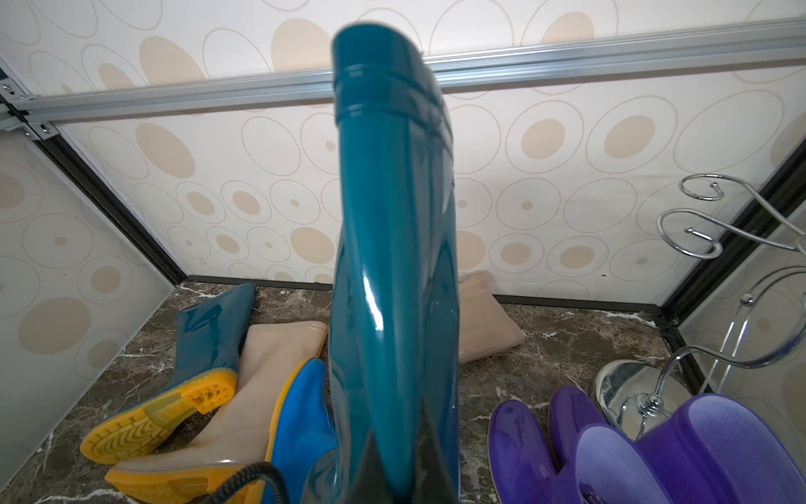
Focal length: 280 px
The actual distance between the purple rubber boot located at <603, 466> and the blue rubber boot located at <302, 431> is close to 15.0 inches.
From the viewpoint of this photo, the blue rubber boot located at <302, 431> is 16.4 inches away.
